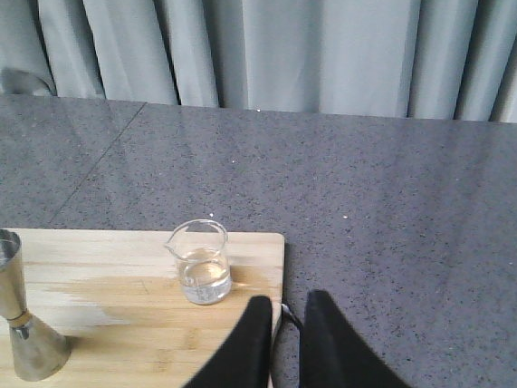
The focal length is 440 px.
The gripper is lined up with the jigger located at x=41, y=350 once it moves 0.185m left and 0.147m down.
The jigger located at x=41, y=350 lies ahead of the gripper tips, along the gripper axis, by 0.177m.
